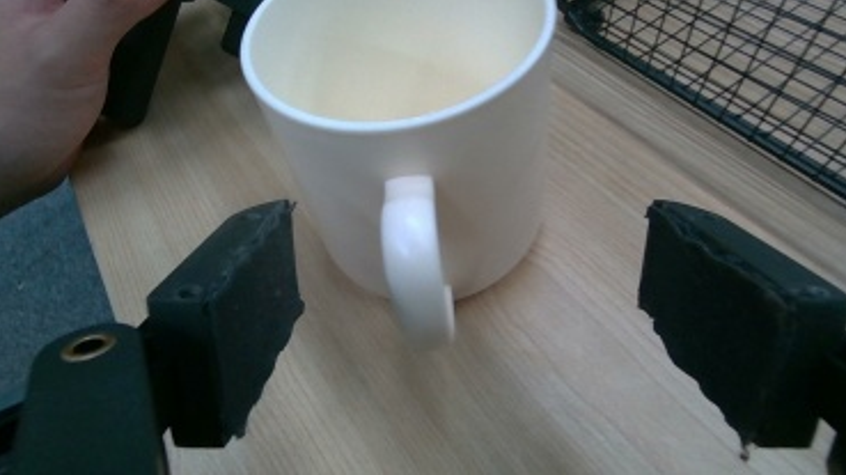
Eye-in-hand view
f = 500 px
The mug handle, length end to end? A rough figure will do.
4 cm

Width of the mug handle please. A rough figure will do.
1 cm

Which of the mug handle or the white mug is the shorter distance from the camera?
The mug handle

